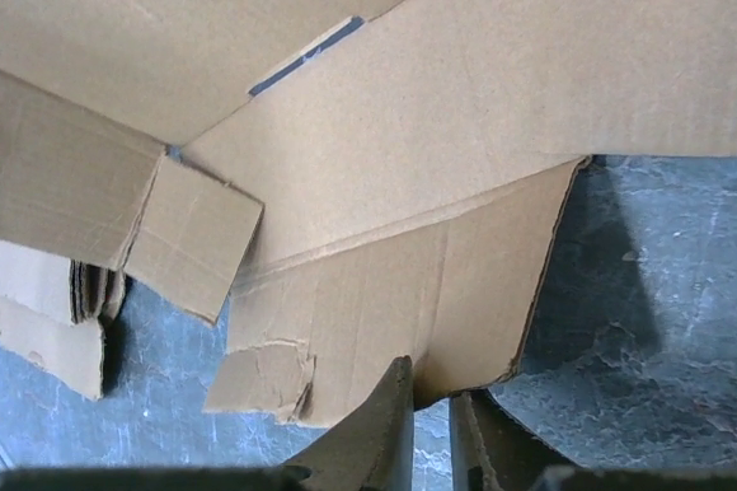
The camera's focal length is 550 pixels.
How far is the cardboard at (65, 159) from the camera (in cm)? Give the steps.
Actual span ≈ 5.7 cm
Edge pixels: (27, 246), (87, 111)
Apparent span = √((87 − 27)² + (246 − 111)²) = 148 px
Distance = focal length × actual span / apparent span = 550 × 5.7 / 148 = 21.2 cm
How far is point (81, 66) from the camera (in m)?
0.19
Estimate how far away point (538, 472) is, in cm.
7.5
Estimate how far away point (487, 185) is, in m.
0.15
